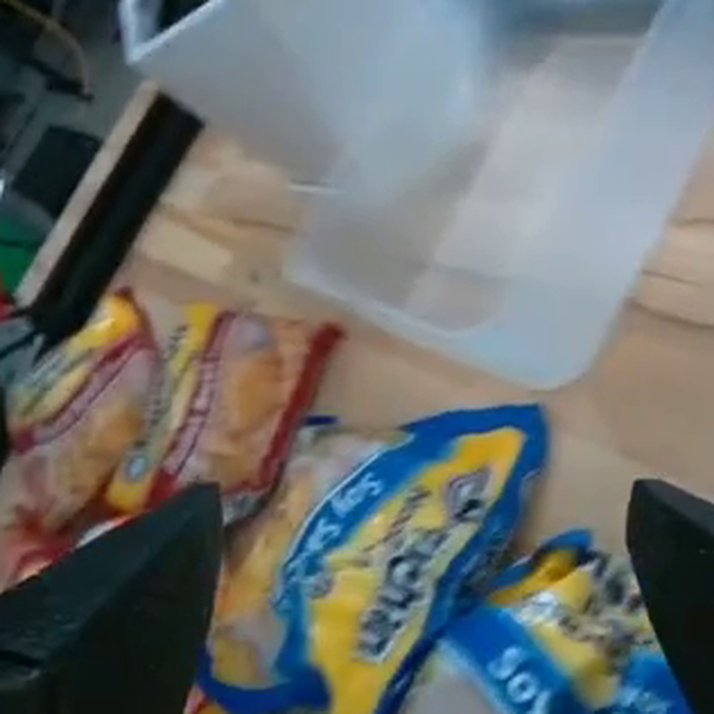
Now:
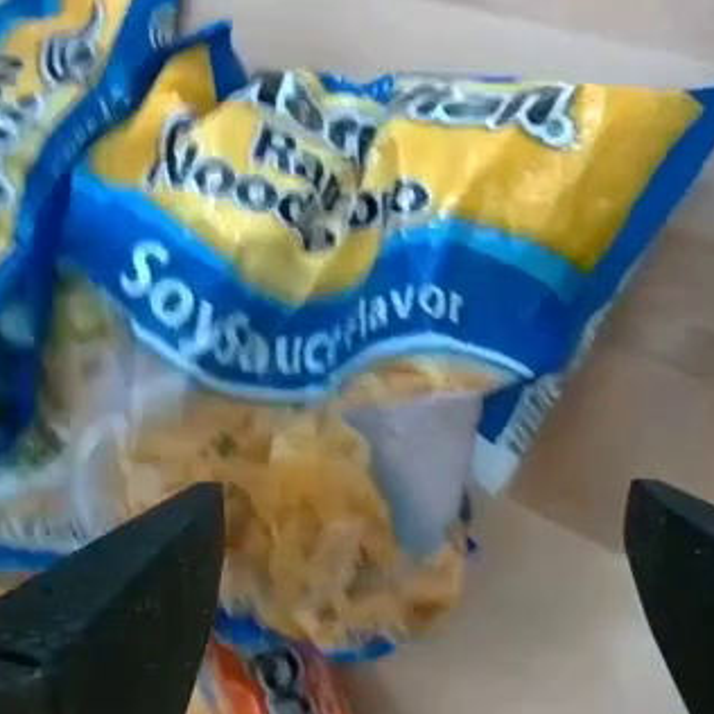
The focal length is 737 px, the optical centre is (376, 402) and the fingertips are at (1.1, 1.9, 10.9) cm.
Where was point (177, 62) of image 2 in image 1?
[554, 556]
